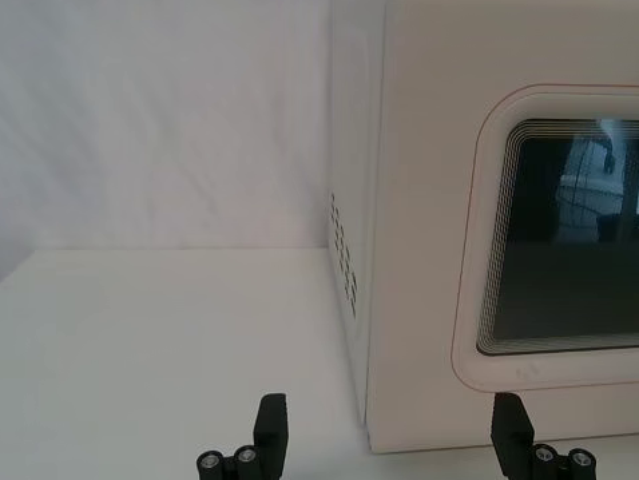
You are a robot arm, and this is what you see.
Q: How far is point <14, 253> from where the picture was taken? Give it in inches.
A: 21.7 inches
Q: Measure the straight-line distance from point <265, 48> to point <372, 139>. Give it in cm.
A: 28.7 centimetres
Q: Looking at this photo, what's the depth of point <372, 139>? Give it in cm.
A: 24.2 centimetres
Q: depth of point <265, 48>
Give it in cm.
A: 48.7 centimetres
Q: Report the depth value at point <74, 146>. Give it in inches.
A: 20.3 inches
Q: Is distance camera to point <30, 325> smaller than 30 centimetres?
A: No
